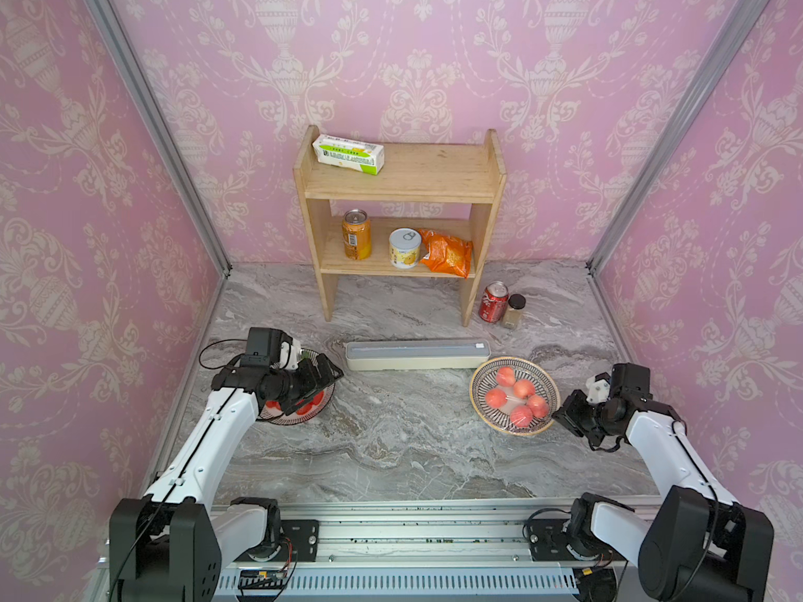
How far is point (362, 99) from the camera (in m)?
0.869
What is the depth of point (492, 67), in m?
0.818
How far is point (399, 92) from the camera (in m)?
0.861
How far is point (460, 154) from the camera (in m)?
0.852
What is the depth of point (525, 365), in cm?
96.8
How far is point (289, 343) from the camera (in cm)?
80.5
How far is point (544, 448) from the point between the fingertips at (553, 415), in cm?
7.7
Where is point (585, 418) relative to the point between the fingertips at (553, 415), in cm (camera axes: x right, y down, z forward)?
1.2, -2.7, -11.7
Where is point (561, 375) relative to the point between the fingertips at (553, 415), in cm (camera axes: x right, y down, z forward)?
7.1, -6.7, 11.7
